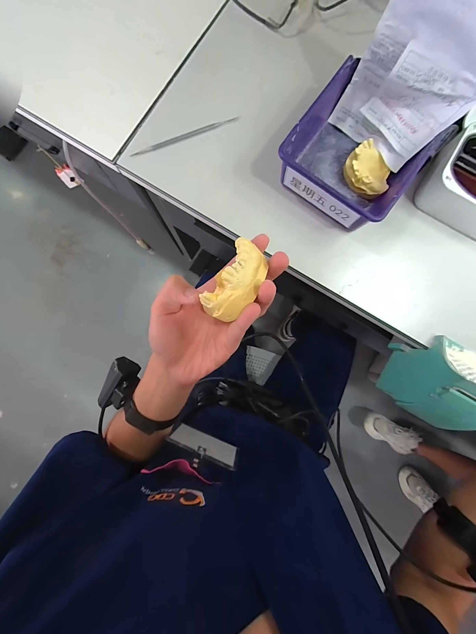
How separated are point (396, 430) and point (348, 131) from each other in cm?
118.1

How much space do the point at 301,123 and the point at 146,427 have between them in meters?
0.43

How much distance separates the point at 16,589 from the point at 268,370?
619 millimetres

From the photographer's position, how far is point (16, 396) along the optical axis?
4.172 ft

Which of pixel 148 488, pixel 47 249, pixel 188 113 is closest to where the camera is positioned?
pixel 148 488

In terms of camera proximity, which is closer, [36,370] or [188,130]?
[188,130]

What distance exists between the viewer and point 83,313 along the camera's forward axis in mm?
1316

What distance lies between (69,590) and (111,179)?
24.94 inches

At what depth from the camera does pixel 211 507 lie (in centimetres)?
24.6

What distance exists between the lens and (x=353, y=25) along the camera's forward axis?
38.8 cm

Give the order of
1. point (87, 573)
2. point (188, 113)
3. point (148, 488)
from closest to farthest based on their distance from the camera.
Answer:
point (87, 573) → point (148, 488) → point (188, 113)

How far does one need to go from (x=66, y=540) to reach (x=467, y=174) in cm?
60.1

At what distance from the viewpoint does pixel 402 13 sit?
0.27 m

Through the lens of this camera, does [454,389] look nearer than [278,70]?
Yes

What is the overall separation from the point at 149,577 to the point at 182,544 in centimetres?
3.2

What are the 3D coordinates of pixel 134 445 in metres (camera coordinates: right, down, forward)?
(-0.146, 0.181, 0.346)

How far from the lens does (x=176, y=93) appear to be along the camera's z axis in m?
0.38

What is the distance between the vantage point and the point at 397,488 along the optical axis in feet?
3.86

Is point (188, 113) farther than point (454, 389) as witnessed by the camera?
Yes

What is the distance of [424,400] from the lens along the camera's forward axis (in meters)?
0.31

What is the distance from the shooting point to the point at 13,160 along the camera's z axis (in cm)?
121.1

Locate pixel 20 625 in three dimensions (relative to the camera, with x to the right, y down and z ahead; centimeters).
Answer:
(-13.4, 19.0, 15.2)

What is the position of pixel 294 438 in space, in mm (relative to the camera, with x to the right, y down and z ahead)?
(89, 193, 390)
